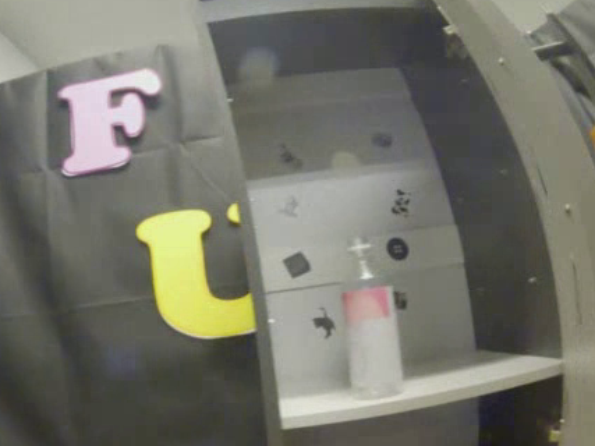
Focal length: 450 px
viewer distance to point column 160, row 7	100.9 inches
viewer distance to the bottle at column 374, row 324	20.4 inches
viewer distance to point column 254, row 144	34.1 inches
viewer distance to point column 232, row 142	20.3 inches
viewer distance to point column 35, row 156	42.5 inches
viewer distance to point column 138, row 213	41.1 inches
